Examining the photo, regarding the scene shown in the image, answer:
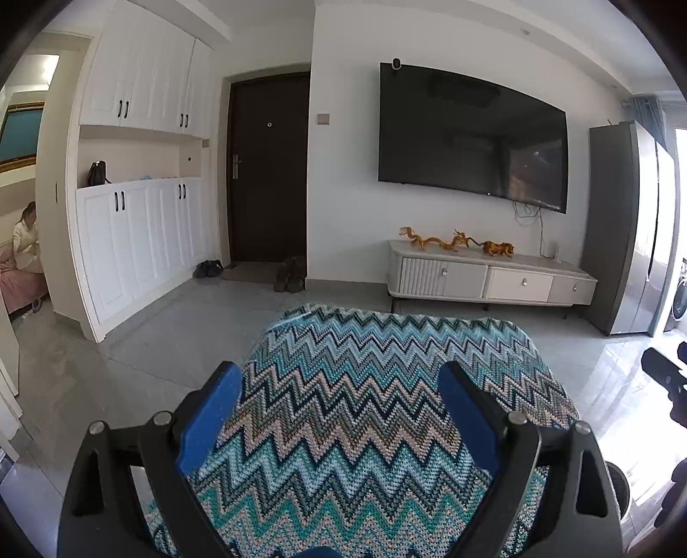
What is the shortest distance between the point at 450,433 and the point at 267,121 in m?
2.714

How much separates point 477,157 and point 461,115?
0.318m

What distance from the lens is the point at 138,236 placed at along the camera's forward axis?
146.5 centimetres

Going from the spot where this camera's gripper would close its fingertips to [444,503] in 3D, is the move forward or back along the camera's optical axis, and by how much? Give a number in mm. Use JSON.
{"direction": "forward", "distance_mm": 75}

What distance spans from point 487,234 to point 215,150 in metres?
2.512

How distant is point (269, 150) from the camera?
2.224 meters

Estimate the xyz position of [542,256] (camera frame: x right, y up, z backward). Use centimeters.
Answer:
(166.5, 27.1, -169.0)

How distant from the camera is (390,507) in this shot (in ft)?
0.685

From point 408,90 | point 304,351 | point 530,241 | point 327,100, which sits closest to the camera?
point 304,351

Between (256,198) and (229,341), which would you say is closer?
(229,341)

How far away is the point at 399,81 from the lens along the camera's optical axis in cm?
132.7

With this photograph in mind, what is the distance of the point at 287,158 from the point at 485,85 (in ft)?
6.056

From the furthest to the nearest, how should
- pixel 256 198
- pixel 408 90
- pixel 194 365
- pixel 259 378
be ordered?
pixel 256 198, pixel 408 90, pixel 194 365, pixel 259 378

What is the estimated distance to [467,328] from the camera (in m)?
0.573

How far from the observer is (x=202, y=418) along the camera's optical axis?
0.254ft

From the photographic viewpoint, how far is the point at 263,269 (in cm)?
244.9

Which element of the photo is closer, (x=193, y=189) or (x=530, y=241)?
(x=530, y=241)

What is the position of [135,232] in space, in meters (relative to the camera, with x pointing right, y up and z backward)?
(-1.446, 0.400, -1.423)

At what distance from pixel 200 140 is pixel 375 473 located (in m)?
2.767

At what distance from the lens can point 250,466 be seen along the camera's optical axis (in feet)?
0.826

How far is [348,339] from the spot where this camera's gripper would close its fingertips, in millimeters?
410

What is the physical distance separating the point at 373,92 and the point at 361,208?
868mm

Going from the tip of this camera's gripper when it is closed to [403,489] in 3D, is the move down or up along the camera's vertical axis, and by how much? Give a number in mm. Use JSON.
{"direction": "down", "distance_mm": 194}

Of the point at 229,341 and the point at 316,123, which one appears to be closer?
the point at 229,341

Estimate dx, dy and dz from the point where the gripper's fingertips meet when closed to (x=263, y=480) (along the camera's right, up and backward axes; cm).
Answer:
(-8.8, -18.6, -10.5)

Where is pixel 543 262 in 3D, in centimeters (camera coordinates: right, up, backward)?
(157.6, 21.2, -158.7)

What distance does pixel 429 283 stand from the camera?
1.577 m
